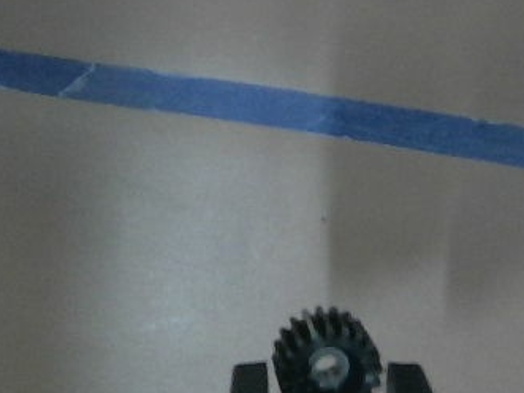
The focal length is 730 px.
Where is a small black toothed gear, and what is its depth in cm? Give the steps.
Position in the image: (326, 362)
Opposite edges: (282, 391), (369, 336)
Size in the image = sqrt((369 - 282)**2 + (391 - 336)**2) = 103 px
Actual size ~ 2.2 cm
Distance = focal length * actual size / size in the image = 730 * 2.2 / 103 = 15.6 cm
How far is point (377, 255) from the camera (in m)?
0.187
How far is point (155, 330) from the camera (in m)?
0.197
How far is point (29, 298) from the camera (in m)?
0.199
